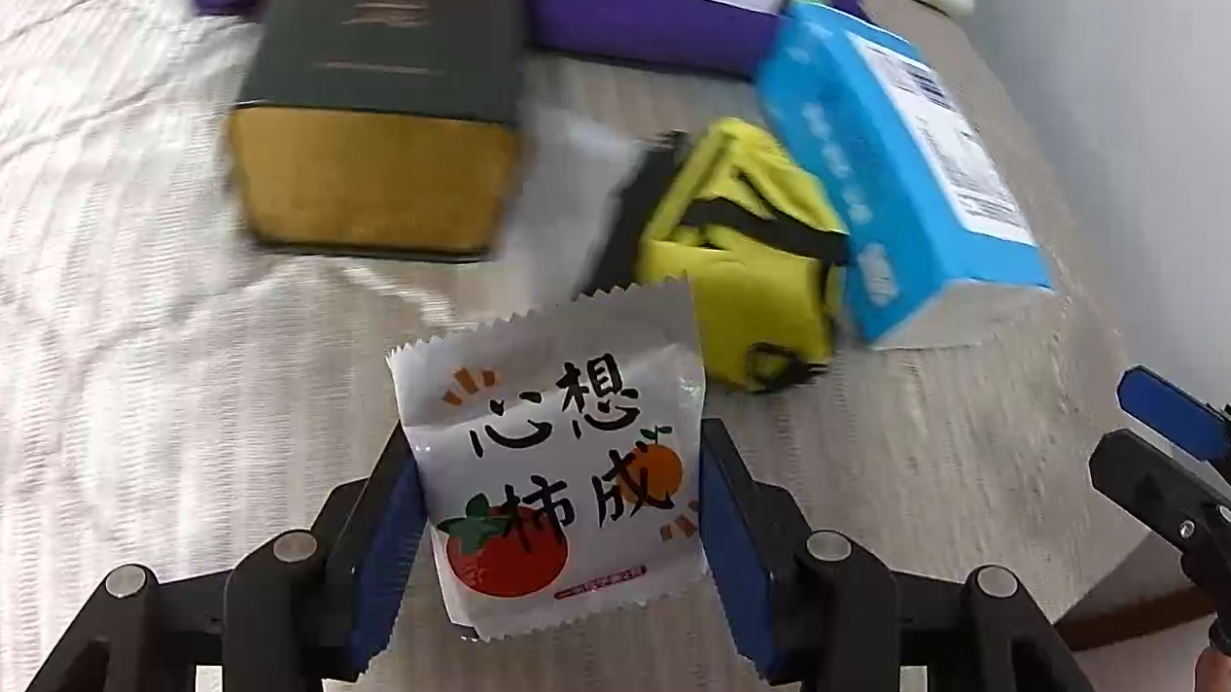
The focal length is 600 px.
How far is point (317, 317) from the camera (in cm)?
16.6
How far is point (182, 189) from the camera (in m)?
0.17
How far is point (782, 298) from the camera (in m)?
0.17
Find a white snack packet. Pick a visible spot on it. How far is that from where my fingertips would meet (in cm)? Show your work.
Where the fingertips would meet: at (559, 435), depth ≈ 13.1 cm
White snack packet: at (550, 431), depth ≈ 10.0 cm
Forward = object depth - fingertip depth = 10.0 - 13.1 = -3.1 cm
Right of the fingertips ≈ -0.1 cm
Down from the fingertips ≈ -0.9 cm
Straight-line distance = √(forward² + right² + down²) = √((-3.1)² + (-0.1)² + (-0.9)²) = 3.2 cm
